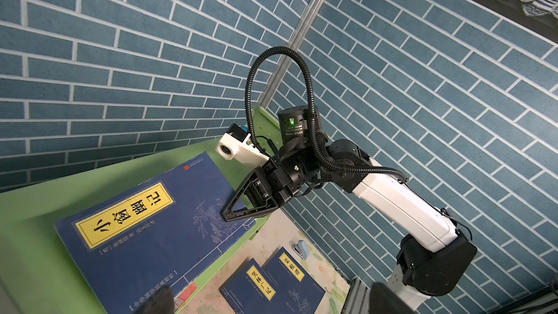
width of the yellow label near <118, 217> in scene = 2.9 cm
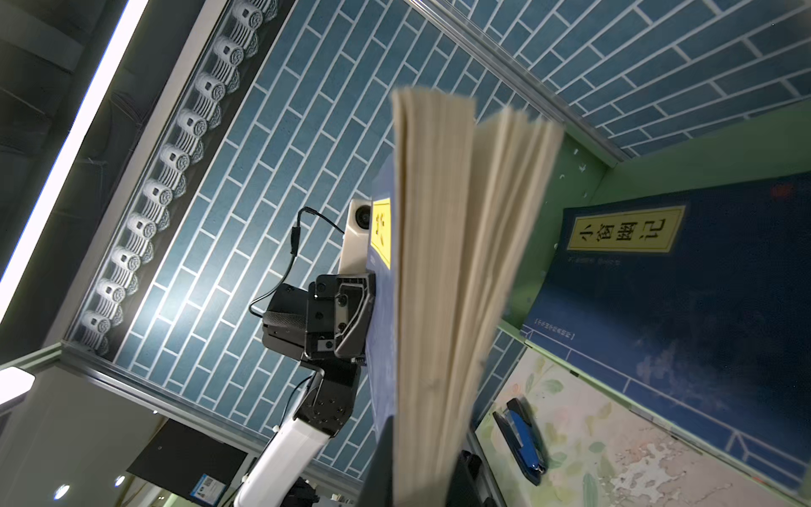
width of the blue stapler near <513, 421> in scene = 5.9 cm
